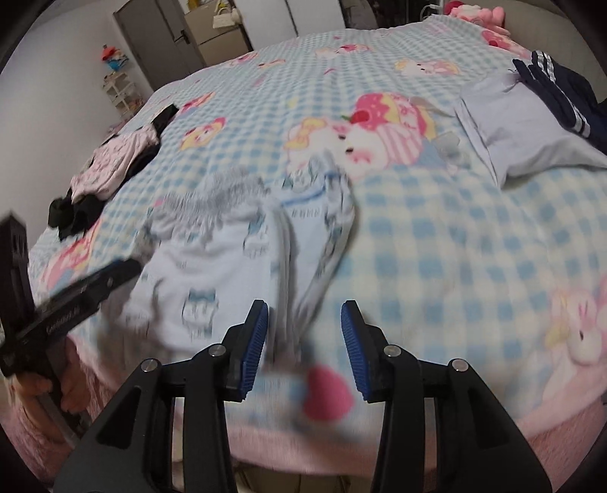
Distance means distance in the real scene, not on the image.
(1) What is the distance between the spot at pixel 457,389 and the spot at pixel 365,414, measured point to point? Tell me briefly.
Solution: Estimated: 76 millimeters.
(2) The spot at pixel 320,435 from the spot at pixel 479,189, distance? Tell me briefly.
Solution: About 230 millimeters.
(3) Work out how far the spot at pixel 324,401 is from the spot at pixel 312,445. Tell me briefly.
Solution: My estimate is 34 millimeters.
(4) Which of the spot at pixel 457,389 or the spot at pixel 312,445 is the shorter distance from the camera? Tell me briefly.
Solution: Pretty sure it's the spot at pixel 457,389.
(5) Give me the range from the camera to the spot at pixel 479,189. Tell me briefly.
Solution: 163 millimeters.
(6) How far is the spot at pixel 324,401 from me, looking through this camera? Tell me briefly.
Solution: The spot at pixel 324,401 sits about 118 millimeters away.
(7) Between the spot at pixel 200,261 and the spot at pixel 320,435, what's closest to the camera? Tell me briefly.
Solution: It looks like the spot at pixel 320,435 is nearer.
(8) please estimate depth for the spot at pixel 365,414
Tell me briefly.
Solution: About 108 millimeters.
